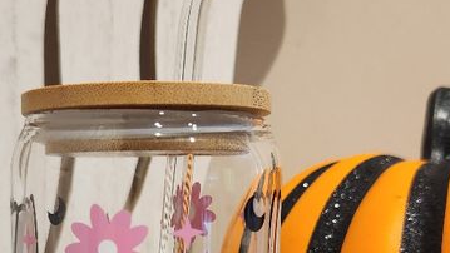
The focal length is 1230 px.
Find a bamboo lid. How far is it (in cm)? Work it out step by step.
Position in the image: (147, 97)
Edge pixels: (21, 97), (270, 97)
Apparent span = 270 - 21 = 249 px
Real span: about 6.9 cm
Distance from the camera = focal length * real span / apparent span = 1230 * 6.9 / 249 = 34.1 cm
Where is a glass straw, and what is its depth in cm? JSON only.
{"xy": [182, 174], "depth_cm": 36.7}
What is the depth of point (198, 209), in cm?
36.8
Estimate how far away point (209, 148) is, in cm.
36.6
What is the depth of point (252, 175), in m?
0.376
